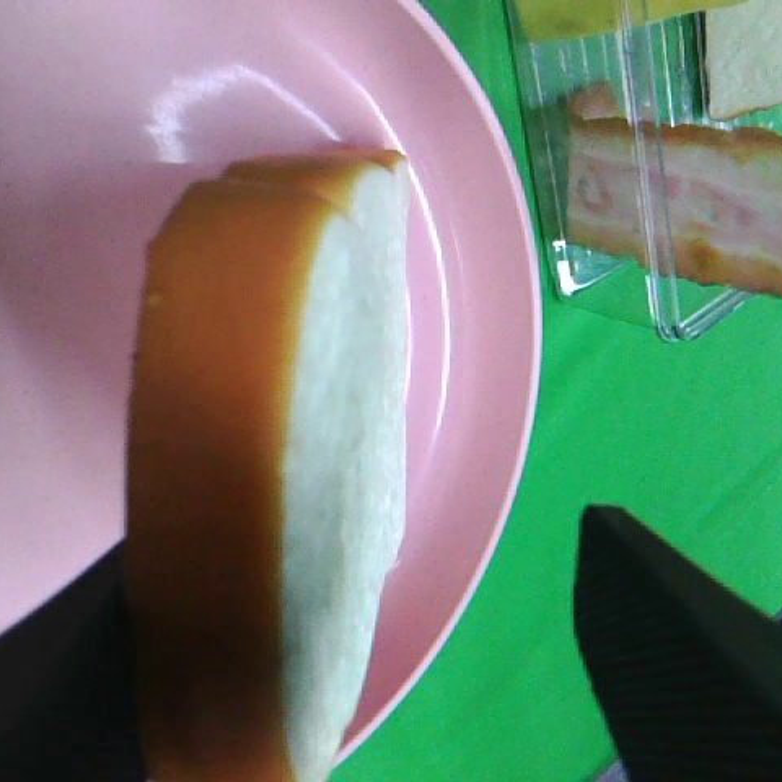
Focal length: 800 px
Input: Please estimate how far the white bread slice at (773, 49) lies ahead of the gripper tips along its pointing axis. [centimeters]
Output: 20.0 centimeters
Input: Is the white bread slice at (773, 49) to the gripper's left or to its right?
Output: right
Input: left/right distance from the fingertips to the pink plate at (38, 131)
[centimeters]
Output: left: 6.7 centimeters
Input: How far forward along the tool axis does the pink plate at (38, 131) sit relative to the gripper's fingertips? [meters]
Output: 0.064 meters
